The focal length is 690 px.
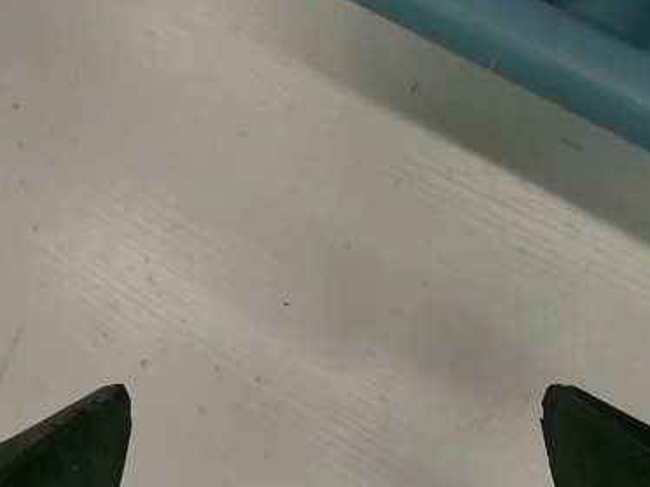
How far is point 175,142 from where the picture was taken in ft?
0.936

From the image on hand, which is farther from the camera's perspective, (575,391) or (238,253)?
(238,253)

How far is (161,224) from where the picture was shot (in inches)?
11.29

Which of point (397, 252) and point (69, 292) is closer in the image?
point (397, 252)

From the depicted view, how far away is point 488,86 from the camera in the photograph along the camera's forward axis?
262 mm

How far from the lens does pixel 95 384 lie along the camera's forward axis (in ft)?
0.960

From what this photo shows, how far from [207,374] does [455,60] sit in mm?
159

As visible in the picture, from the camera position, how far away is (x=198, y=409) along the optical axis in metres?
0.285

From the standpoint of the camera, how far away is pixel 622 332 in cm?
25.4

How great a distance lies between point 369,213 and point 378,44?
2.56 inches

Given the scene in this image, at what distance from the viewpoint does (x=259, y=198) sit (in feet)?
0.916

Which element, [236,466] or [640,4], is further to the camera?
[236,466]

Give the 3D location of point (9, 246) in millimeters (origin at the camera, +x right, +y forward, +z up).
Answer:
(-136, 299, -2)

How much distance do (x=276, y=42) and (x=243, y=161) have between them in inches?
1.90

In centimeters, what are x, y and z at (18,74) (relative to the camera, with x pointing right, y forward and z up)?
(-12.9, 29.8, 7.1)

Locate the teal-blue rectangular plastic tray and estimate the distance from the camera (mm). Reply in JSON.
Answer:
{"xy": [561, 30], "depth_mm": 172}

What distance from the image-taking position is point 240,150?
28.0 cm

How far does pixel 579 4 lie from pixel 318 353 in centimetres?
16.1
